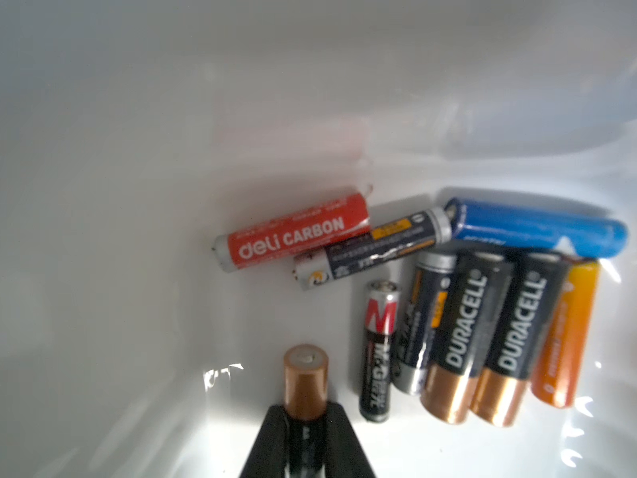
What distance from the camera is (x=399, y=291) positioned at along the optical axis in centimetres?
8.0

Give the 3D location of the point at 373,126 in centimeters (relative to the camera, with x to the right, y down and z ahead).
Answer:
(1.4, -2.7, 7.1)

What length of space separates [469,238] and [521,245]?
0.045 feet

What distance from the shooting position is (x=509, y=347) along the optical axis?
77mm

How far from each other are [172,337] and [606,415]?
0.147m

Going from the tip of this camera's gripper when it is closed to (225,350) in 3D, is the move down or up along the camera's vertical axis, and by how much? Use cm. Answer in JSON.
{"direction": "up", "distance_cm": 2.1}

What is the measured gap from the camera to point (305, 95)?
0.069 m

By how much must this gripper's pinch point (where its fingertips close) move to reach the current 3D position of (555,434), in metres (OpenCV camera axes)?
(0.086, 0.008, 0.000)

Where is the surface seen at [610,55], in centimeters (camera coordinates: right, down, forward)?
(6.8, -4.0, 6.8)

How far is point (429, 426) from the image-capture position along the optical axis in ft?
0.301

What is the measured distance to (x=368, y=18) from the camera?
66 millimetres

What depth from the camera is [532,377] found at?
84 millimetres

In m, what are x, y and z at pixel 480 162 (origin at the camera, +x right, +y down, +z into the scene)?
(0.042, -0.018, 0.073)

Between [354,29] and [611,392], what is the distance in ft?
0.424

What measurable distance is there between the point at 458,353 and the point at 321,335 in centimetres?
4.0

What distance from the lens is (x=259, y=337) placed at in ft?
0.273

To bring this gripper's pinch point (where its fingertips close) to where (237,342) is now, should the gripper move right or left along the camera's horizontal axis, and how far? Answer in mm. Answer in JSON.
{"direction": "left", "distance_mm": 21}

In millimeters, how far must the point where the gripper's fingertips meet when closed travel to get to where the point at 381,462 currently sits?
34

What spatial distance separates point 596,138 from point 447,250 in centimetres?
4.3

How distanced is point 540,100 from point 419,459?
0.110 meters

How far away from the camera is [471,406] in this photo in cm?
8.3

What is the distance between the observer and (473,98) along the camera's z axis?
7.0 cm
